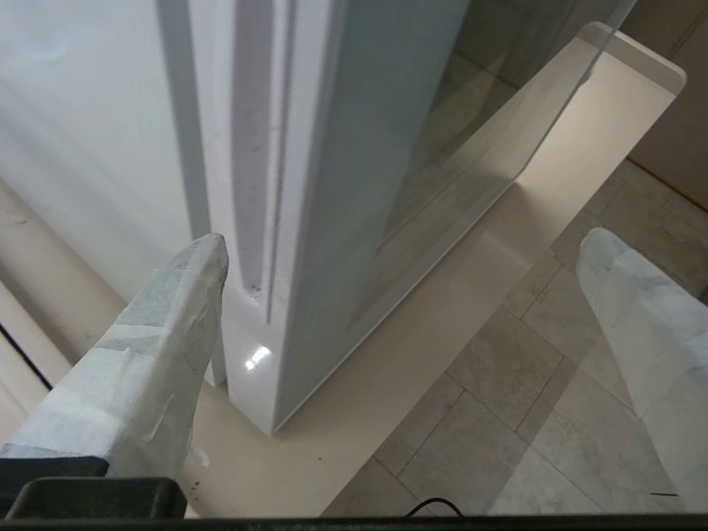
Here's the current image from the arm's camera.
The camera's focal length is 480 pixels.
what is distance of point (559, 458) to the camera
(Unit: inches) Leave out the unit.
54.5
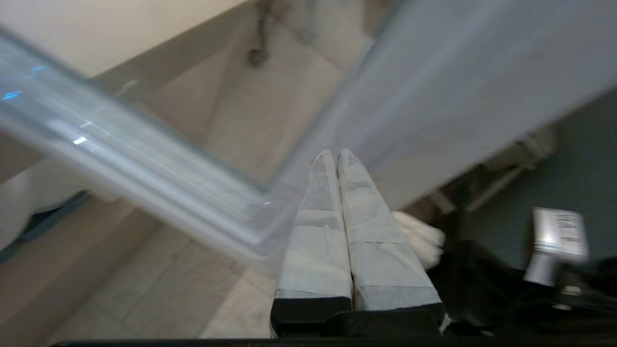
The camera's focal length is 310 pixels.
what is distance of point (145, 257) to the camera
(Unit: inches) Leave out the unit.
44.3
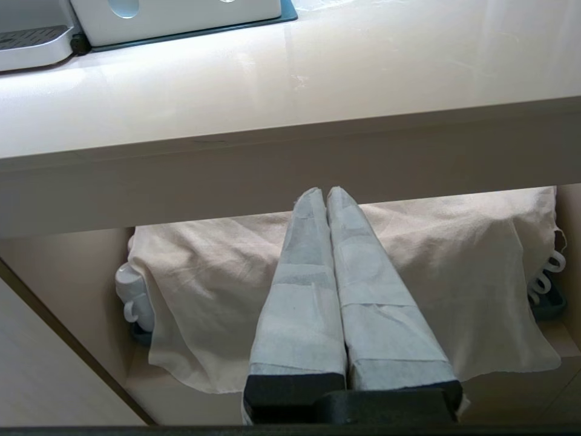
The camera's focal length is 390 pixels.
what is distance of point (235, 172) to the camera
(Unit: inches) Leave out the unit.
14.9
